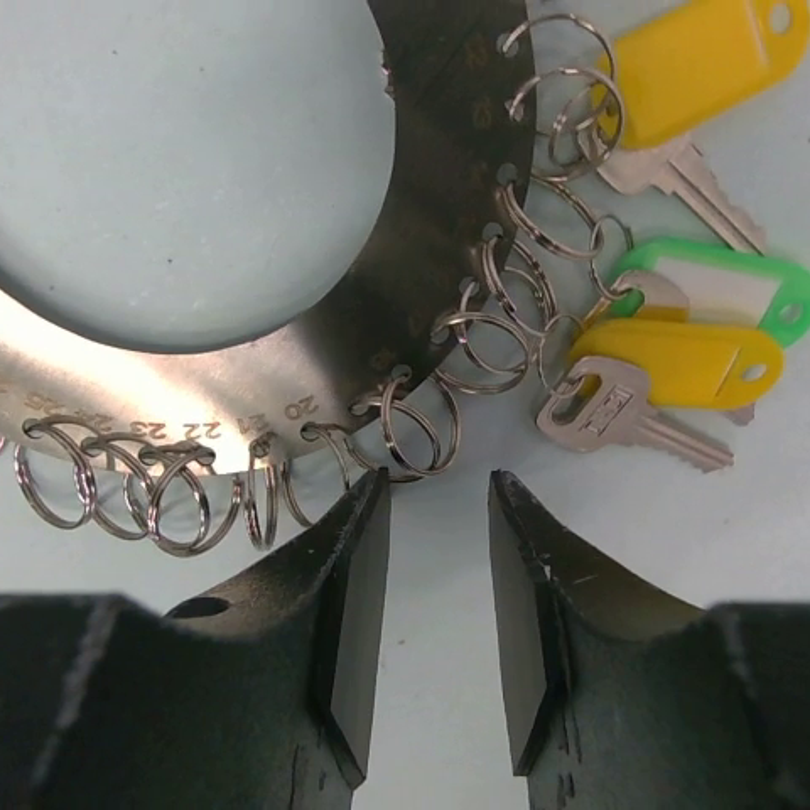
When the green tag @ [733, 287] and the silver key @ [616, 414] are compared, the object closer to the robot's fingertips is the silver key.
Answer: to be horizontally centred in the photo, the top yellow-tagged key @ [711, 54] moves left.
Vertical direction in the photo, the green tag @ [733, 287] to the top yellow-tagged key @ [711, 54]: up.
